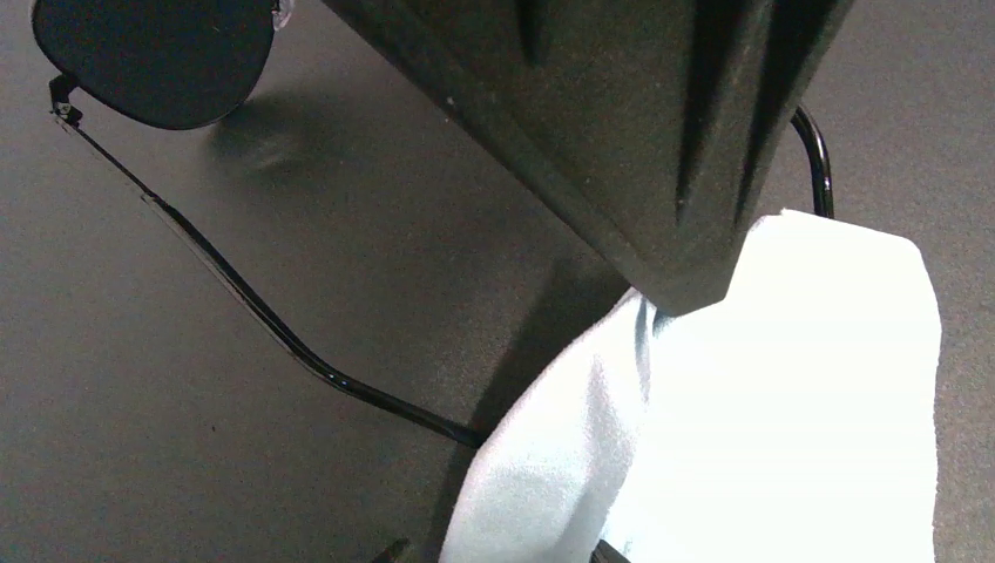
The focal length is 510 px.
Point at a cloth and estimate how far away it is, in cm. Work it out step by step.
Position in the image: (716, 439)
Edges: (529, 387), (933, 387)
Apparent size = 933 - 529 = 404 px
True size ~ 8.2 cm
Distance = focal length * true size / apparent size = 510 * 8.2 / 404 = 10.4 cm
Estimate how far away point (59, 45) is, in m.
0.120
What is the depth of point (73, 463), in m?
0.136
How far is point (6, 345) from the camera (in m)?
0.150
